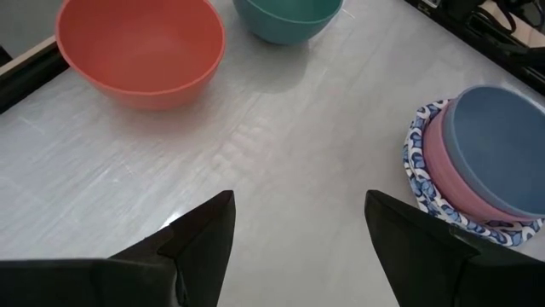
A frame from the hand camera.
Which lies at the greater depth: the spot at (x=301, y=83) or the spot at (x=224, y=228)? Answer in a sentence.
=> The spot at (x=301, y=83) is the farther one.
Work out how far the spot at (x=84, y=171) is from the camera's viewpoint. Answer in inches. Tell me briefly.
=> Maybe 11 inches.
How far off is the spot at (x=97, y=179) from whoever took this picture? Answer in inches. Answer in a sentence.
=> Its depth is about 11 inches.
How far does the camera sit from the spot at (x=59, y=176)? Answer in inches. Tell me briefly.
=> 11 inches.
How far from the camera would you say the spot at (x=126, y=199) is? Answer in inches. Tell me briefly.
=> Depth: 11 inches.
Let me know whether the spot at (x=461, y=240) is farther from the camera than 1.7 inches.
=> Yep
